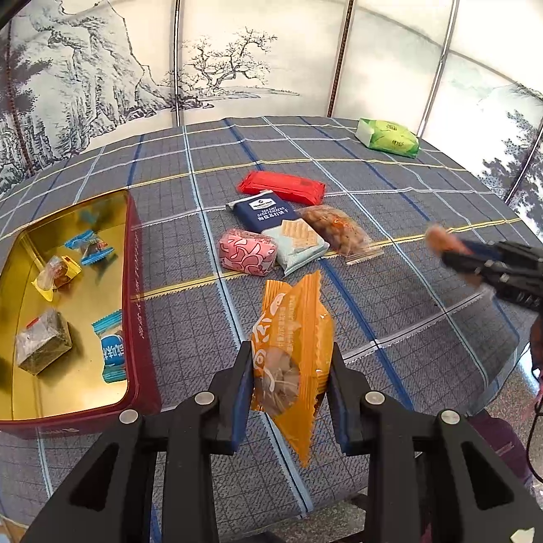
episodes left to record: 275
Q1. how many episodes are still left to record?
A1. 275 episodes

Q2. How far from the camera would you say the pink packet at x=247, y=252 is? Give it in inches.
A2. Around 8.6 inches

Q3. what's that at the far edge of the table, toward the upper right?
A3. a green and white soft packet

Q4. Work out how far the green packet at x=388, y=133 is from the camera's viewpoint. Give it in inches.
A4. Around 18.6 inches

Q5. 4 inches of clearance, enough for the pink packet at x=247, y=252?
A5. Yes

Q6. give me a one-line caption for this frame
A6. A gripper holds an orange snack packet over a table with a checked cloth, with more packaged snacks and a gold-lined tin nearby.

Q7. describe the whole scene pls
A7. A table covered in a grey-blue checked cloth has several wrapped snacks in the middle and an open red tin with a gold interior on the left, holding a few small packets. A black two-jaw gripper in the foreground holds an orange packet, and another dark gripper reaches in from the right. Behind the table are pale panels printed with ink-style mountains and trees.

